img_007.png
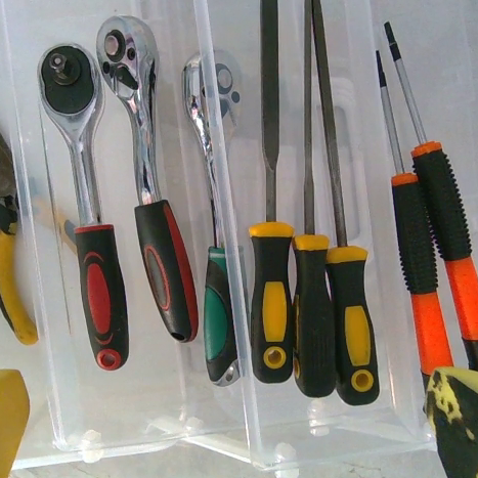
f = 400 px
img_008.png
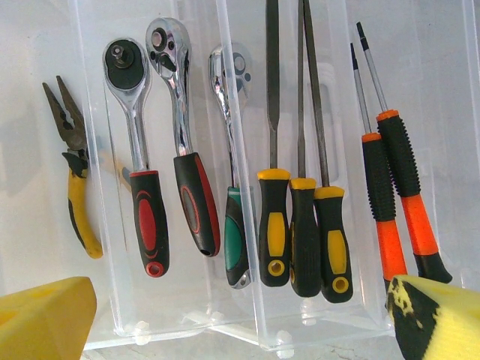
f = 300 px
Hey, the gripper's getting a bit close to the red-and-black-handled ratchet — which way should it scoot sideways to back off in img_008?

right

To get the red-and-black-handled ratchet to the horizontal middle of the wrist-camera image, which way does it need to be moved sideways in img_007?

right

